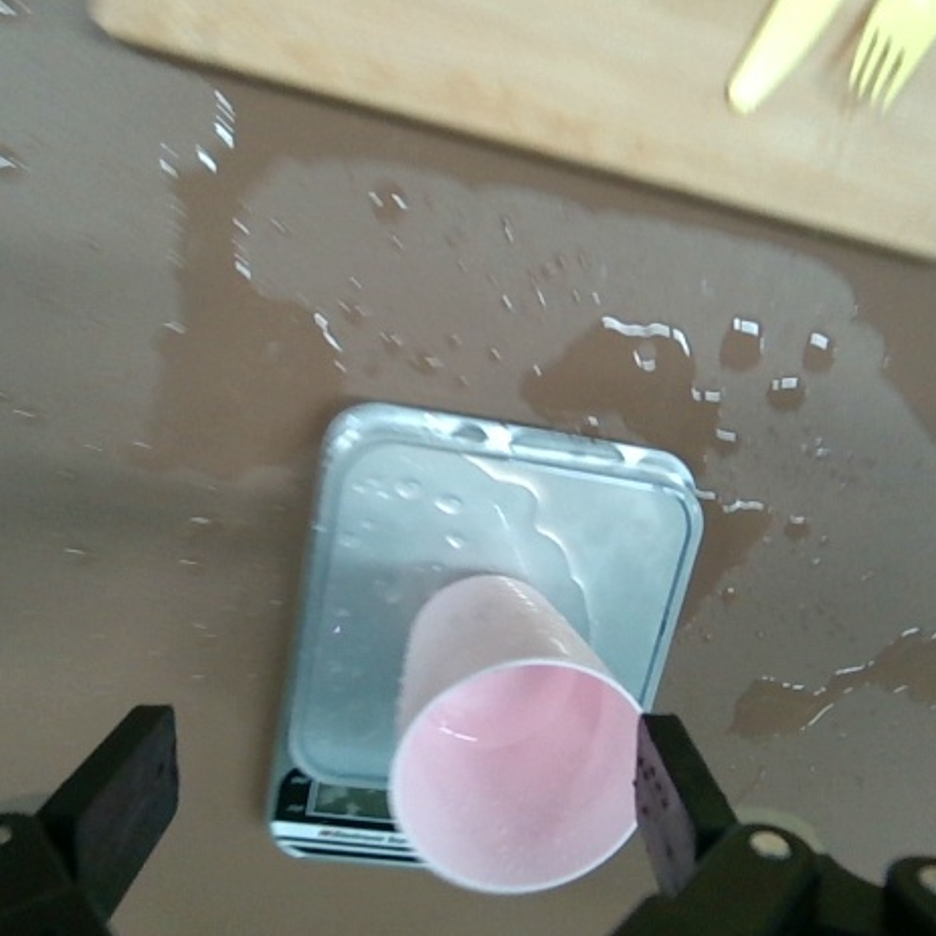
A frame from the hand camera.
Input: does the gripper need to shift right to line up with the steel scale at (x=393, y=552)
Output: no
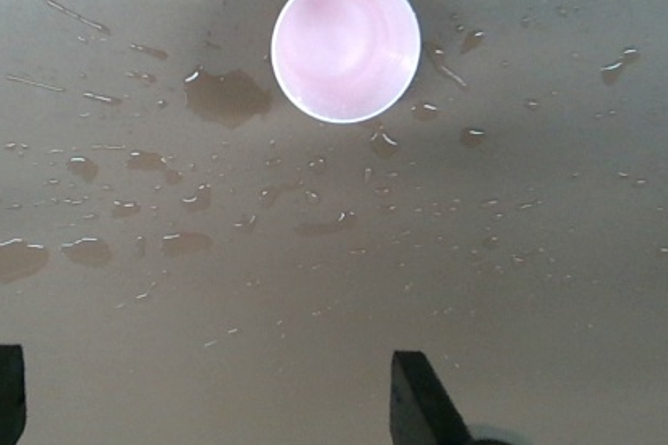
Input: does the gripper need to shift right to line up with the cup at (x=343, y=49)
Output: yes
